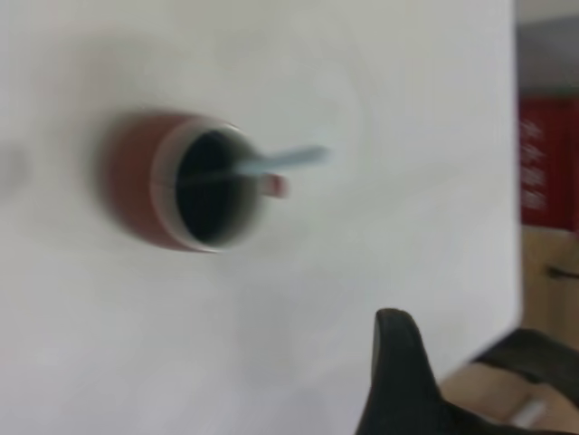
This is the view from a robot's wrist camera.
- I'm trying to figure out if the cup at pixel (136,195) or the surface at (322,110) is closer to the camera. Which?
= cup at pixel (136,195)
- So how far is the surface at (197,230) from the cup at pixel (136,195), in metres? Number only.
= 0.045
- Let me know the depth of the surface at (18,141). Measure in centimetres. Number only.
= 35.0
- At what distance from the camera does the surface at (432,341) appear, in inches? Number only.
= 27.2
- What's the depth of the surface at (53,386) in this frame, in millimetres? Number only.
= 385
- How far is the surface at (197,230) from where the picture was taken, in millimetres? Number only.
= 364
